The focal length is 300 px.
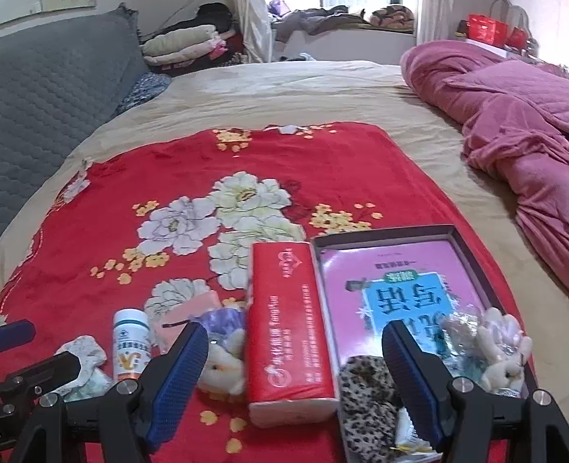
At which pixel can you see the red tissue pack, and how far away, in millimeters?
(288,330), 246 millimeters

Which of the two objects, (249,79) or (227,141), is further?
(249,79)

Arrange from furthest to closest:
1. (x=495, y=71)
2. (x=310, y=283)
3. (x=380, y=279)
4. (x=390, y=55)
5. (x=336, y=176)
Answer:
(x=390, y=55)
(x=495, y=71)
(x=336, y=176)
(x=380, y=279)
(x=310, y=283)

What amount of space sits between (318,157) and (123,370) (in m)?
0.538

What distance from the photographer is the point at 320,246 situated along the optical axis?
0.407 metres

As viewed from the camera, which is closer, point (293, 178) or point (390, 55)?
point (293, 178)

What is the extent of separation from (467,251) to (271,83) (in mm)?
1140

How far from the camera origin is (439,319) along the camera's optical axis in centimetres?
31.7

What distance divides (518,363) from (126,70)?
1879 mm

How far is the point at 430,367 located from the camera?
0.078 metres

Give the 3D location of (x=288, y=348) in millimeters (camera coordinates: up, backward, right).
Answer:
(-97, -232, 3)

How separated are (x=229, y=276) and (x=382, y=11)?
3.014 m

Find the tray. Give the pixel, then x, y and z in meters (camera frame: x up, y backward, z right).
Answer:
(474, 269), at (-0.050, -0.349, 0.263)

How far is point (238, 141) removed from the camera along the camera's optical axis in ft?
2.242

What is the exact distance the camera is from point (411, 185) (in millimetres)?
531

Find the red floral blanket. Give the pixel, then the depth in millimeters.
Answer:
[155, 180], 615 millimeters

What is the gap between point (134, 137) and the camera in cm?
85.3

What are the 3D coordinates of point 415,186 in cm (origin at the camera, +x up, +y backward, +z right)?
(9.0, -52.7, 25.0)

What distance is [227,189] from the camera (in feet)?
1.837

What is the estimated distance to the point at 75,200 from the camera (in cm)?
60.6
